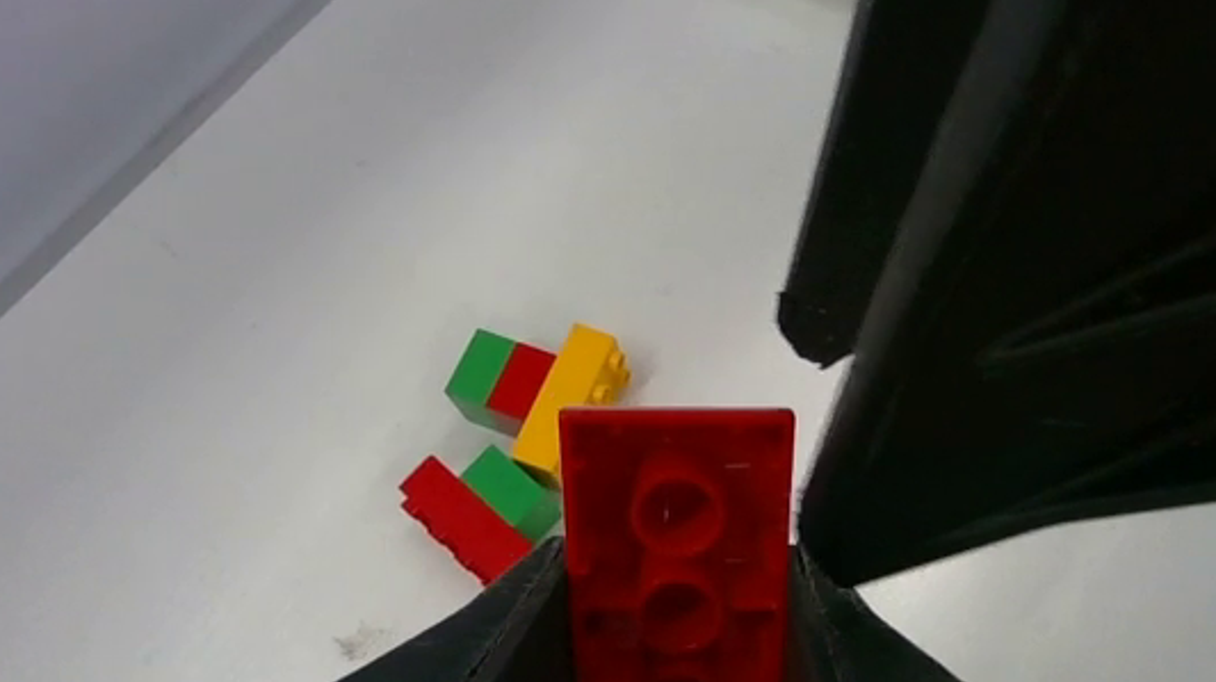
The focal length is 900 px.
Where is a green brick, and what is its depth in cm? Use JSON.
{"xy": [519, 498], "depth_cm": 34.6}
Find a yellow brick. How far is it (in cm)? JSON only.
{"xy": [589, 372], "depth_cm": 36.1}
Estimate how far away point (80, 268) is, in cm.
43.7
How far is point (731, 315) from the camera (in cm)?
40.1
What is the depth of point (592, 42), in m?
0.462
